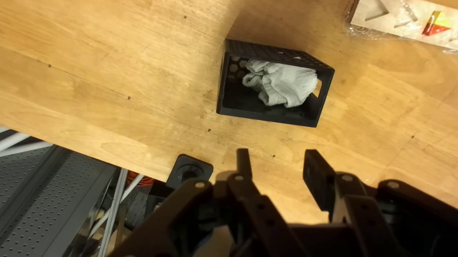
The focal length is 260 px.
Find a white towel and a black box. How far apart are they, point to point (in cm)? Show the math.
White towel: pixel (286, 83), depth ≈ 36.4 cm
Black box: pixel (271, 116), depth ≈ 35.3 cm
Difference in the image plane ≈ 5.2 cm
Depth difference = 36.4 - 35.3 = 1.1 cm
Total distance = sqrt(difference in the image plane^2 + depth difference^2) = sqrt(5.2^2 + 1.1^2) = 5.3 cm
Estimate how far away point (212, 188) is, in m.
0.123
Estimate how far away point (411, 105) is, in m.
0.481
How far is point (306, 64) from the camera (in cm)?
32.1
